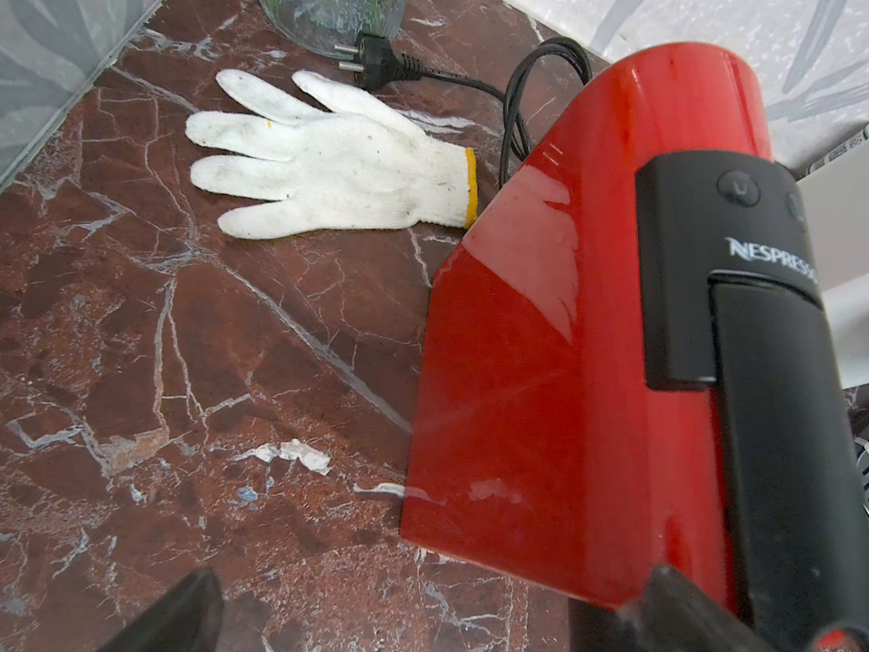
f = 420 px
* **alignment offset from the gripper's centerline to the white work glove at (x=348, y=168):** left: 62 mm; up: 59 mm
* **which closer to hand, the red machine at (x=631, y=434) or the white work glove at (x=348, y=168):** red machine
